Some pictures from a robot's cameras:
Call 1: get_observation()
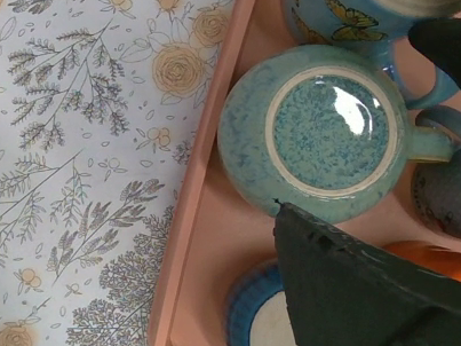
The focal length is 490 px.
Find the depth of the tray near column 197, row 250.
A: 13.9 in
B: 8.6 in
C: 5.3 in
A
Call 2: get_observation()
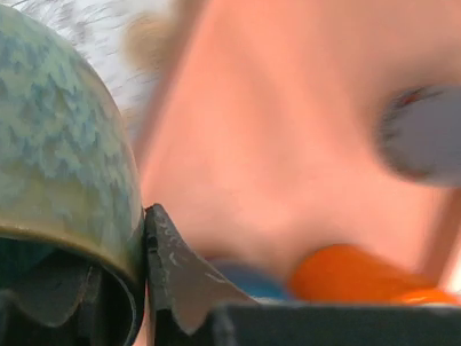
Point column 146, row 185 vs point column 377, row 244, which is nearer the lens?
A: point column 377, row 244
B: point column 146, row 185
B
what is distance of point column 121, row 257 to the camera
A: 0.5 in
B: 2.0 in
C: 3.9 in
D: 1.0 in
C
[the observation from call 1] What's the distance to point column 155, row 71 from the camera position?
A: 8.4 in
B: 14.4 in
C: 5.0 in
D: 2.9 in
B
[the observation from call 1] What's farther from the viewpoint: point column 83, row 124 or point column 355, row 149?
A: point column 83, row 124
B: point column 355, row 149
A
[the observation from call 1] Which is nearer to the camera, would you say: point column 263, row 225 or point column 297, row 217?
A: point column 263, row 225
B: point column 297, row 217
B
